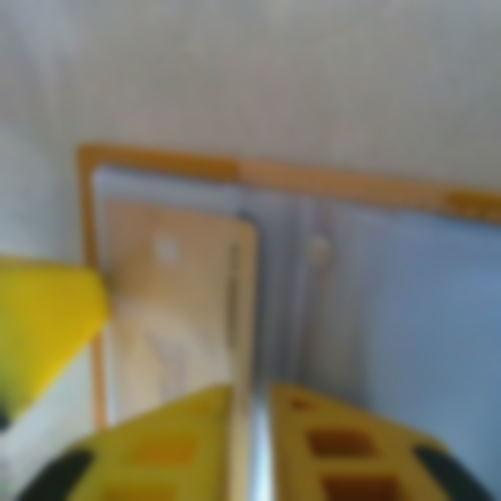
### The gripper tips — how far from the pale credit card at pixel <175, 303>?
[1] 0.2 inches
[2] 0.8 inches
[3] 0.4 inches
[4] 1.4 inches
[4]

